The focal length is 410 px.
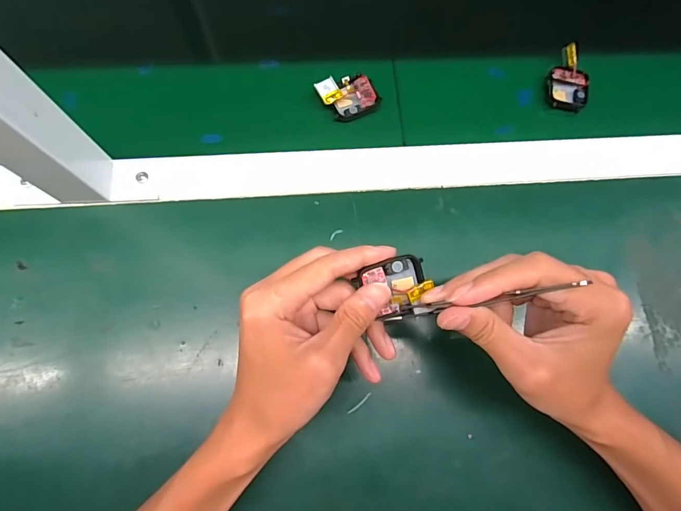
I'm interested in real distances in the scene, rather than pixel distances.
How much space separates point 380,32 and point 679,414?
1.06 m

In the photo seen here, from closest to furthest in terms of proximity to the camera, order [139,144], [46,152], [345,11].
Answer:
[46,152]
[139,144]
[345,11]

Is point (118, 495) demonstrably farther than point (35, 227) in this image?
No

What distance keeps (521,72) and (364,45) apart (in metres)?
0.80

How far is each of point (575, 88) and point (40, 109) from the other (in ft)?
1.46

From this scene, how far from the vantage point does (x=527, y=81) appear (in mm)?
415

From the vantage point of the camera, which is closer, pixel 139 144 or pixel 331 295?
pixel 331 295

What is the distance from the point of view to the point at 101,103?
0.38 meters

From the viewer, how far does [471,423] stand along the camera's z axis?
12.81 inches

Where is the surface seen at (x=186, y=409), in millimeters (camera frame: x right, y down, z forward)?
(-118, 118, 317)

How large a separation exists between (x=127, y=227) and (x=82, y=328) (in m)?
0.09

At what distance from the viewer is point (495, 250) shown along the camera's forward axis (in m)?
0.36

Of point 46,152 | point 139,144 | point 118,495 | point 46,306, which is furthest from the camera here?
point 139,144

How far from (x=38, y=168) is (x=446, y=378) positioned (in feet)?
1.11

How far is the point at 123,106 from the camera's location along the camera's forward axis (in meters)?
0.38

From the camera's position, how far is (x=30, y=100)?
0.26m

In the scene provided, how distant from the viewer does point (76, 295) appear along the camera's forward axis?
333 mm

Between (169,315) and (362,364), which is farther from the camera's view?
(169,315)

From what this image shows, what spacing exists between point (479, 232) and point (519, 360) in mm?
155

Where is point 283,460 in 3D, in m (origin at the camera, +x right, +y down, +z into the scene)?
(-0.043, 0.153, 0.307)

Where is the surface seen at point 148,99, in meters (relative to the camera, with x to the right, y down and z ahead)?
(-0.176, -0.143, 0.379)

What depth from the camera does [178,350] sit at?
324 mm

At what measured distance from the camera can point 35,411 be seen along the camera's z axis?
1.005 ft
